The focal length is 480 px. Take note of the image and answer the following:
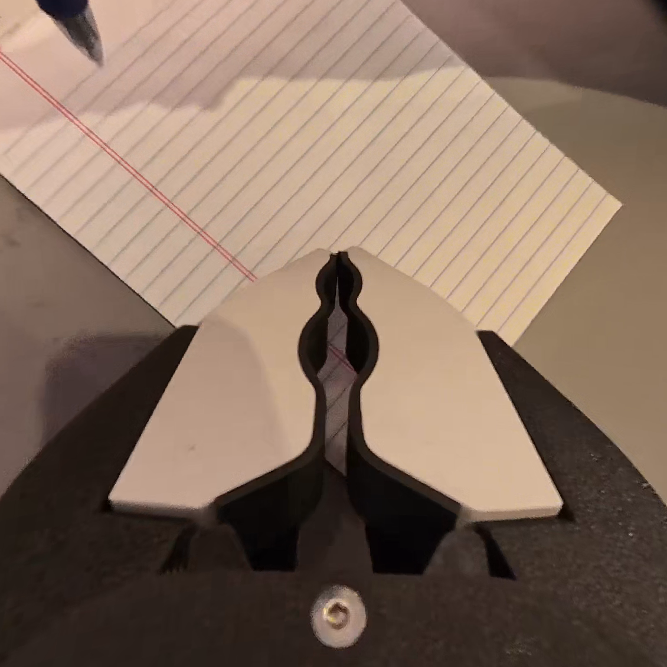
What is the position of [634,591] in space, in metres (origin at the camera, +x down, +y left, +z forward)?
(0.030, -0.035, 0.059)

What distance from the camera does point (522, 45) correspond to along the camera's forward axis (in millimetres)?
157

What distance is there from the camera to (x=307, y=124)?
0.489ft

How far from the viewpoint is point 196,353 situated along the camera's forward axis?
9.0 cm

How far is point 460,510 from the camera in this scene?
0.07 metres

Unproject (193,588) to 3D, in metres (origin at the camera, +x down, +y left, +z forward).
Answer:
(0.027, 0.015, 0.055)

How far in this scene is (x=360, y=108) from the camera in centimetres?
15.1

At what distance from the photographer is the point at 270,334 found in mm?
95

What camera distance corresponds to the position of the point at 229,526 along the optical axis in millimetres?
68

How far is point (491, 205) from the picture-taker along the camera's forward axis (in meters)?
0.15

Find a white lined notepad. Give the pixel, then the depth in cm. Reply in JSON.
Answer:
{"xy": [255, 108], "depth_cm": 14.8}
